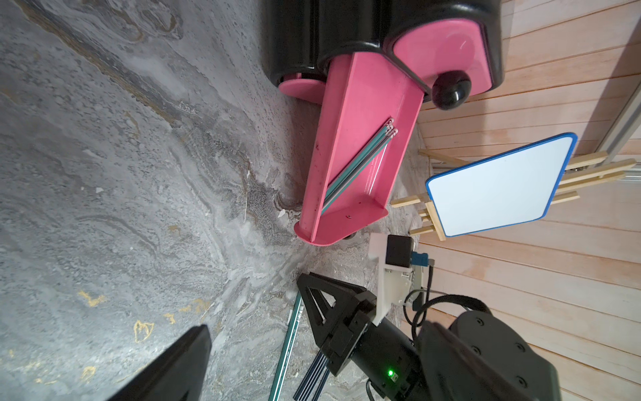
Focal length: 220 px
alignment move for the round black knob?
Right: 11.6 centimetres and up: 8.8 centimetres.
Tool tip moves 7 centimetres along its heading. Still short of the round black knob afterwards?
Yep.
